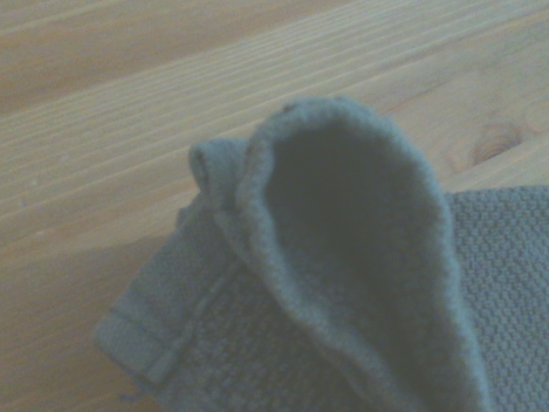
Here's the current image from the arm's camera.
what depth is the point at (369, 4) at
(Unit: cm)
36.7 cm.

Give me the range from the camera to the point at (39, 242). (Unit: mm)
283 mm.

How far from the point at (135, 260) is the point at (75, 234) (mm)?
26 mm.

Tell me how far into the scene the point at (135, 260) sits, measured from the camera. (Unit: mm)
292 mm.

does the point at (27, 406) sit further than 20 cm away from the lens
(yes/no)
Yes.

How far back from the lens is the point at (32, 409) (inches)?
10.4 in.

